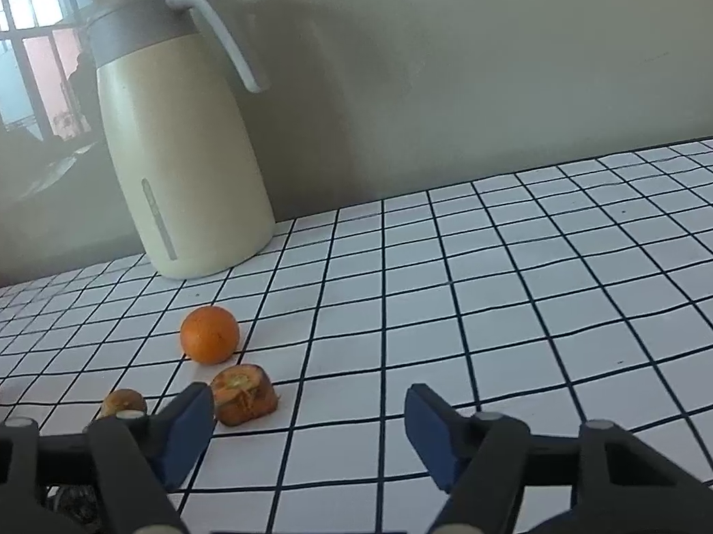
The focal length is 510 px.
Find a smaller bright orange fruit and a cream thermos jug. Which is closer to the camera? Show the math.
Smaller bright orange fruit: at (210, 329), depth ≈ 31.5 cm
Cream thermos jug: at (176, 135), depth ≈ 41.3 cm
Compare the depths: 31.5 < 41.3
Closer to the camera: smaller bright orange fruit
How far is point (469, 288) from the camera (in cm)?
32.5
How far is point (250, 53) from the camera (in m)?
0.395
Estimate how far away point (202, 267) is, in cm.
45.5
